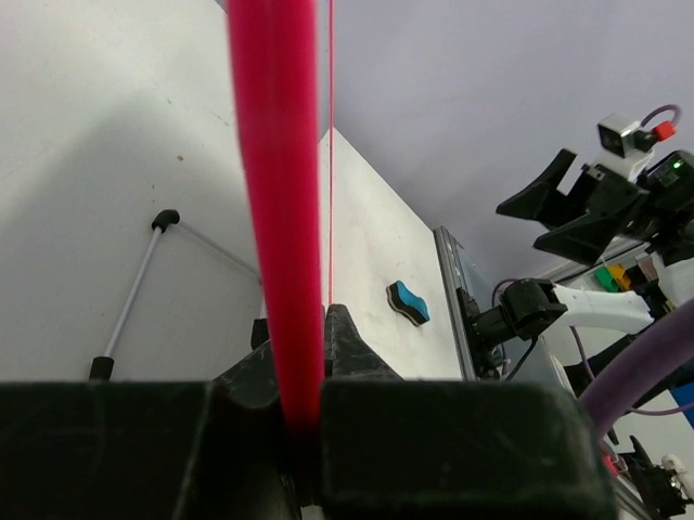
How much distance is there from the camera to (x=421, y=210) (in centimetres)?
94.0

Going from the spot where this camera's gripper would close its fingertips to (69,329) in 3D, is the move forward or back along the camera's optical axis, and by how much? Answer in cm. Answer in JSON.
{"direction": "forward", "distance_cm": 8.4}

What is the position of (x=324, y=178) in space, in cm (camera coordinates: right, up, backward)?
(-2.0, 12.3, -61.1)

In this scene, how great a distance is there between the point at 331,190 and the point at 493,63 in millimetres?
396

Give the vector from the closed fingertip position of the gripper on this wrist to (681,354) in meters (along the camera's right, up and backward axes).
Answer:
(0.061, 0.002, 0.081)

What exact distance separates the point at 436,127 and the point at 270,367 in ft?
2.642

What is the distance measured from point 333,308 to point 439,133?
0.760m

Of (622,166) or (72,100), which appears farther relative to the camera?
(622,166)

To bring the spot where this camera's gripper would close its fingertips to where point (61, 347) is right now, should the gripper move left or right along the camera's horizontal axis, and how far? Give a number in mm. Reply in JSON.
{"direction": "left", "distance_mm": 143}

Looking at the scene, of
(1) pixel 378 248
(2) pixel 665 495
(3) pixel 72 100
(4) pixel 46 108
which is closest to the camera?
(4) pixel 46 108

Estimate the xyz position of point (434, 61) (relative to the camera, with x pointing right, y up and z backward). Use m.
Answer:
(0.166, 0.353, -0.736)

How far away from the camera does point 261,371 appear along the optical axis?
86 millimetres

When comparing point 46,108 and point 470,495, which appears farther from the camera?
point 46,108

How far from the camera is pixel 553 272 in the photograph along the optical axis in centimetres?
101.7

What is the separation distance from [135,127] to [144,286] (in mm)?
155

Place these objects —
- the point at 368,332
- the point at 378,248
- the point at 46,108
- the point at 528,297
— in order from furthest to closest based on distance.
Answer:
1. the point at 528,297
2. the point at 378,248
3. the point at 368,332
4. the point at 46,108

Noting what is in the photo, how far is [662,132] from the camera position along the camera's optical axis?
1.534 ft

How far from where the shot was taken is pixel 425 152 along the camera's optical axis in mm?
848

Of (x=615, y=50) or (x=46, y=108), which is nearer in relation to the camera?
(x=46, y=108)

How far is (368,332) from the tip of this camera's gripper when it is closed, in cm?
33.9

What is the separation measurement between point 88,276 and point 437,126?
2.324 ft

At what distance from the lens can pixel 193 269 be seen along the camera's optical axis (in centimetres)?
32.7

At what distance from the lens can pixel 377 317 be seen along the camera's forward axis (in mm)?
518

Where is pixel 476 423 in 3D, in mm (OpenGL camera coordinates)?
(11, -12, -33)

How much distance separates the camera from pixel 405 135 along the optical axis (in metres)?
0.826

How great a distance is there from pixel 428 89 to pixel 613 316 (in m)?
0.512

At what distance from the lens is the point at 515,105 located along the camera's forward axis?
786 millimetres
